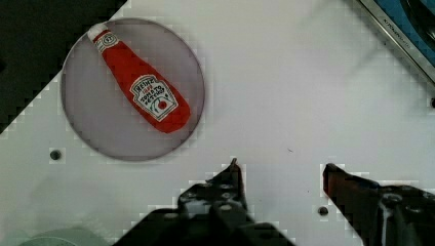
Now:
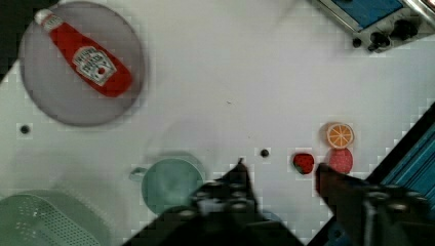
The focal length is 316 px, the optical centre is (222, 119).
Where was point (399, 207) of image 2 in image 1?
on the gripper
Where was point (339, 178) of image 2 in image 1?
on the gripper
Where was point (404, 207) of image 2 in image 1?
on the gripper
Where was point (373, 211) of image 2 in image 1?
on the gripper
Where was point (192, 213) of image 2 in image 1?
on the gripper
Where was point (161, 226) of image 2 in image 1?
on the gripper
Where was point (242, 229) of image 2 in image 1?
on the gripper
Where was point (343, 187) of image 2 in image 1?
on the gripper
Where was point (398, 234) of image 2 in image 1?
on the gripper
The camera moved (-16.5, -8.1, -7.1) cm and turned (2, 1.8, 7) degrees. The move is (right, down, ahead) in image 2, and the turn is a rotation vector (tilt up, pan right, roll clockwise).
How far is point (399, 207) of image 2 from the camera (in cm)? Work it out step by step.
Same point in image 1: it moves with the camera, so can't triangulate
Depth ≈ 11.1 cm
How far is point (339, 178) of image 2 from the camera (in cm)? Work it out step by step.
Same point in image 1: it moves with the camera, so can't triangulate
Depth ≈ 15.0 cm
